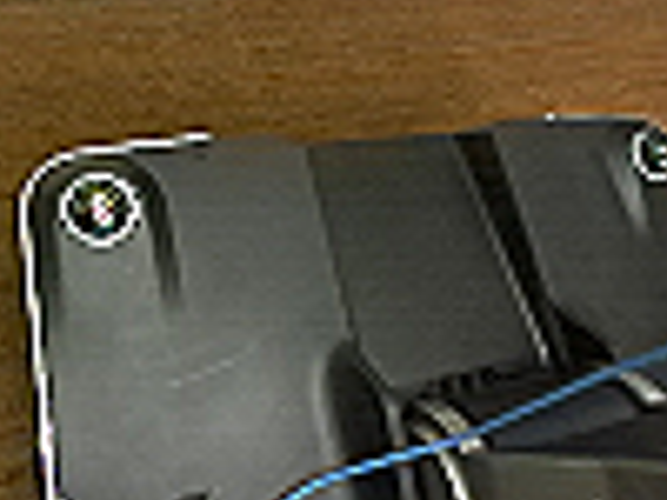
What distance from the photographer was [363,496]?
1.376 ft

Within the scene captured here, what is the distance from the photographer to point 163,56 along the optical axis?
27.08 inches

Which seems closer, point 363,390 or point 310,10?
point 363,390

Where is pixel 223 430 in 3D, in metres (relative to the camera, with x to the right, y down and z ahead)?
(-0.077, 0.126, 0.418)

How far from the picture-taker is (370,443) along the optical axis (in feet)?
1.416

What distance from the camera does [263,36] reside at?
0.743 m

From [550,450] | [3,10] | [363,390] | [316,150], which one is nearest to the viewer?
[550,450]

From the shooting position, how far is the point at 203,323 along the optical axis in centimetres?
44.0

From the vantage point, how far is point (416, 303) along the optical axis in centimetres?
52.9

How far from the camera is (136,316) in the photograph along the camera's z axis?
1.403 feet

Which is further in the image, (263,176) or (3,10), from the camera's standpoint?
(3,10)

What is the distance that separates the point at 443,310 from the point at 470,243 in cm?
7.7

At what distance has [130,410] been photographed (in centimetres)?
40.8

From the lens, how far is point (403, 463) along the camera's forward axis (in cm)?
41.7

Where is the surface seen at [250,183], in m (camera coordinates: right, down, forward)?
(-0.068, -0.054, 0.488)

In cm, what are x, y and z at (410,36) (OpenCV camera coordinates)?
(9.5, -26.7, 76.4)

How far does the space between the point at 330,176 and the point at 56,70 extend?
0.416m

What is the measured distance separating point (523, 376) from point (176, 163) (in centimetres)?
32.0

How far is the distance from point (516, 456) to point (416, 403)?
8.3 centimetres

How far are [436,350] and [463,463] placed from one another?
15.1 cm

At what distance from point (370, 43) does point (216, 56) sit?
0.615ft

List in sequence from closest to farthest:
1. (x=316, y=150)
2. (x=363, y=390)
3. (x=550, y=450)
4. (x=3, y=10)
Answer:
(x=550, y=450), (x=363, y=390), (x=316, y=150), (x=3, y=10)

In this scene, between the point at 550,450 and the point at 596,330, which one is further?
the point at 596,330
